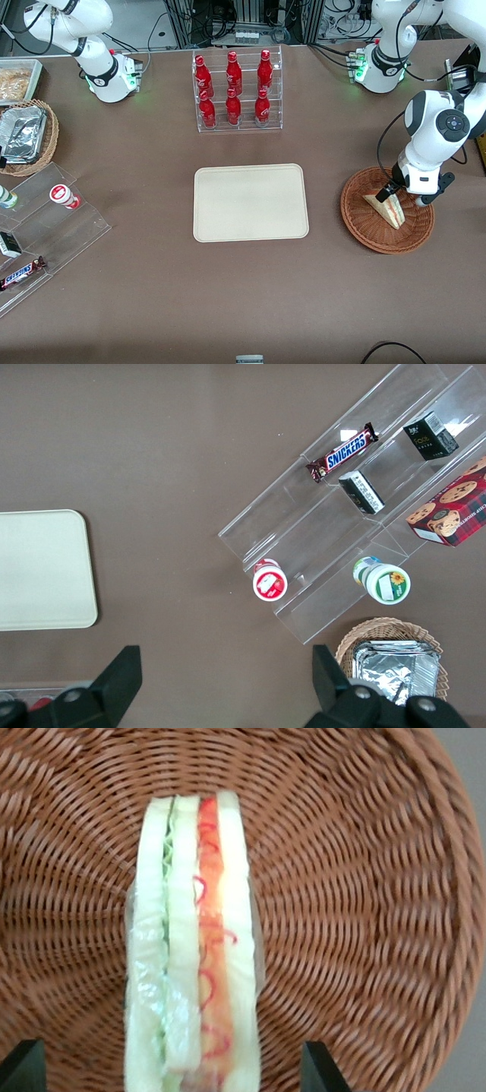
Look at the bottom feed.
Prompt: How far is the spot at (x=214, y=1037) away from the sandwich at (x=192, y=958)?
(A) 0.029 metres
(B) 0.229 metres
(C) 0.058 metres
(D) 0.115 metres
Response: A

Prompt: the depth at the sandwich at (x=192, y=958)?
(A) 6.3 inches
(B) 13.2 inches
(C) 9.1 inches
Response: A

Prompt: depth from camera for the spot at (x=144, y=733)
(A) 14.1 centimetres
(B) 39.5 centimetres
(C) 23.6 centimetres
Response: C

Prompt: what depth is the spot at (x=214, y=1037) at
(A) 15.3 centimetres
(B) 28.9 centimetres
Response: A

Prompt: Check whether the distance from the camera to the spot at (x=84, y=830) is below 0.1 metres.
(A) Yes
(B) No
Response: B

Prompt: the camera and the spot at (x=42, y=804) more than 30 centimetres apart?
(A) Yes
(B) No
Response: B

